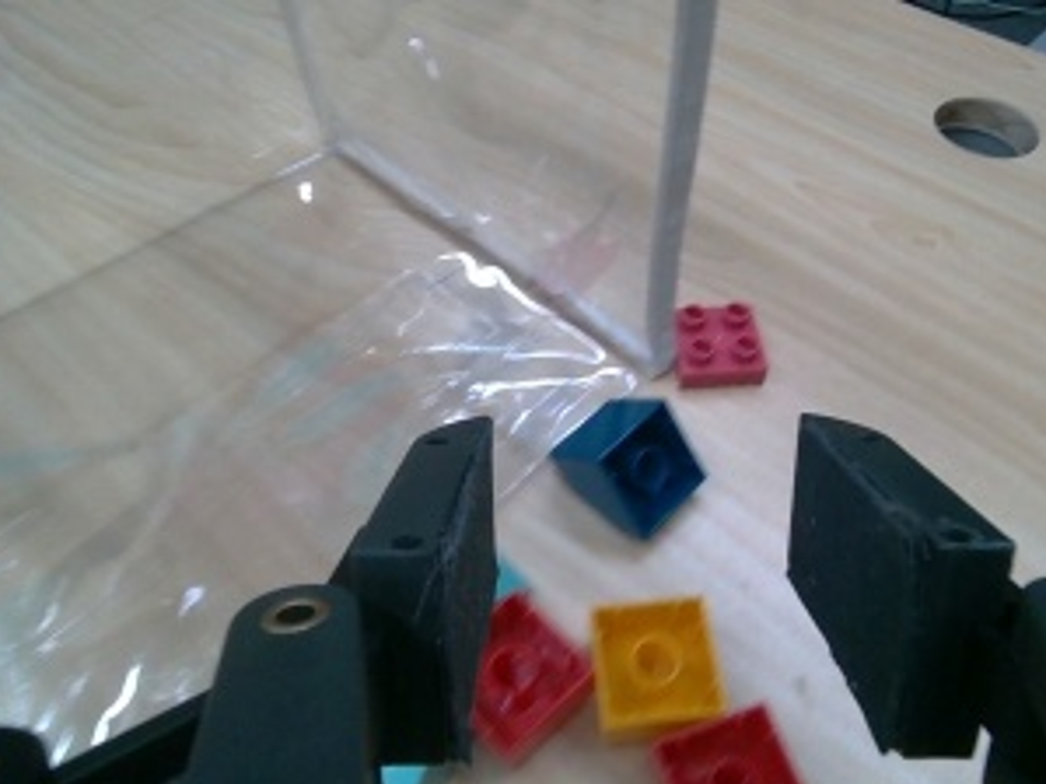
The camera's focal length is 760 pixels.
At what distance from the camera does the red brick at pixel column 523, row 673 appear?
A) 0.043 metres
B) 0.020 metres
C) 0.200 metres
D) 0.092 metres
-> C)
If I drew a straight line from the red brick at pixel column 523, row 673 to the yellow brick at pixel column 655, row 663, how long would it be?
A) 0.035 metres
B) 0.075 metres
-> A)
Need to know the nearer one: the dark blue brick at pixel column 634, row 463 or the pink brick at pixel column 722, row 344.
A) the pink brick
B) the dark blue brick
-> B)
